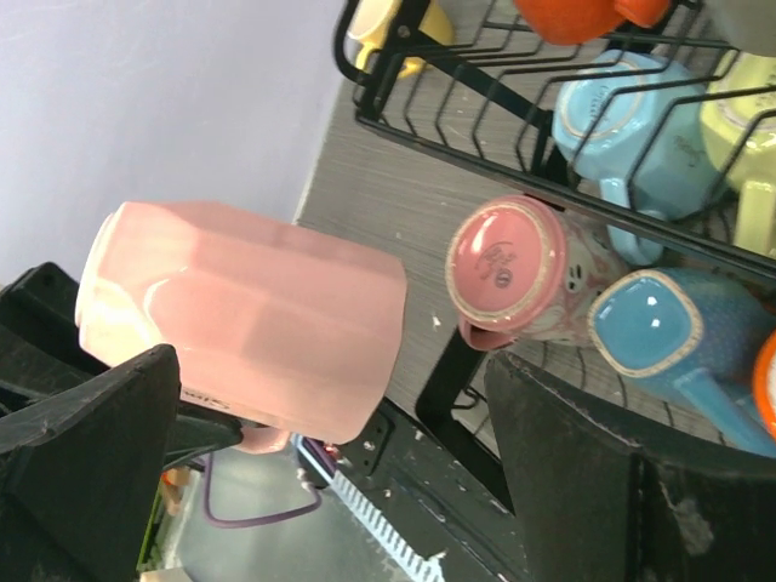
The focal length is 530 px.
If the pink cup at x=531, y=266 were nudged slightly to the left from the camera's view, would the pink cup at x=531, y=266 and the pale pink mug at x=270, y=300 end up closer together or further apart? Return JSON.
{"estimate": "closer together"}
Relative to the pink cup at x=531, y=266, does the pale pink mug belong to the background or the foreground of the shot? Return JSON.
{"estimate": "the foreground"}
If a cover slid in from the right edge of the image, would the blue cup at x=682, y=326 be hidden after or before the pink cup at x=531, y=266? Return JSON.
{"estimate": "before"}
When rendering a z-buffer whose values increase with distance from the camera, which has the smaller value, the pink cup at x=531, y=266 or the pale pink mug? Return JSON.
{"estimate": "the pale pink mug"}
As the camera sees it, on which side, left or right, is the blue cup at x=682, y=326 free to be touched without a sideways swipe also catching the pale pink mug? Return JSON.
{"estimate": "right"}
